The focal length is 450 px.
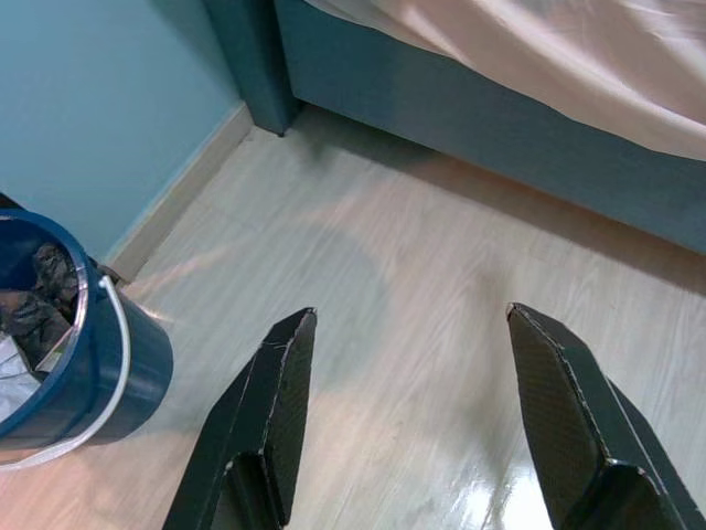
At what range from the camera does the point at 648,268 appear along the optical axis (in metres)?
0.732

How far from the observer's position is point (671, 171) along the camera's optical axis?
53.6 cm

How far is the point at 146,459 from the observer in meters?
0.649

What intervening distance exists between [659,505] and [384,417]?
0.624 metres

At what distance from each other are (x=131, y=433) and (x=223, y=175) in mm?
478

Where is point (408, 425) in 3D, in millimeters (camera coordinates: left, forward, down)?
(-67, 647, 239)

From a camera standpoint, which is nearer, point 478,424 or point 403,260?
point 478,424

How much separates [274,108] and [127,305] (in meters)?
0.444

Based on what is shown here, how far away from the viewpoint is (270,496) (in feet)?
0.241

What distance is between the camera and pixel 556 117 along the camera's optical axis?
0.551 m

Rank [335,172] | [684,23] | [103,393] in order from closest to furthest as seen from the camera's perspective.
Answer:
[684,23]
[103,393]
[335,172]

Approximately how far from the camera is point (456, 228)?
79.4cm

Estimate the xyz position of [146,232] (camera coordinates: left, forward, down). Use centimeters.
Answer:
(37.6, 76.8, -5.0)

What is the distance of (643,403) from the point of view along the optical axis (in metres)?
0.640

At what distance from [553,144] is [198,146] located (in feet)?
1.956

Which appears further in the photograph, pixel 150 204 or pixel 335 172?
pixel 335 172

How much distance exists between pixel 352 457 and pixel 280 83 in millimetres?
626

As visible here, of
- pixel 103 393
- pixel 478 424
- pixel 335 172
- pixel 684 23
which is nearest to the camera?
pixel 684 23

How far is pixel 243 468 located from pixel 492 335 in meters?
0.674

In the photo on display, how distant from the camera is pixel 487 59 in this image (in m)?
0.509

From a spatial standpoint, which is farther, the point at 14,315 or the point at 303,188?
the point at 303,188

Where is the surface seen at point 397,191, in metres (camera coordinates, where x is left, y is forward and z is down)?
(-0.066, 0.836, -0.131)

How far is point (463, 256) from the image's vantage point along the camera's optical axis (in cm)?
76.7
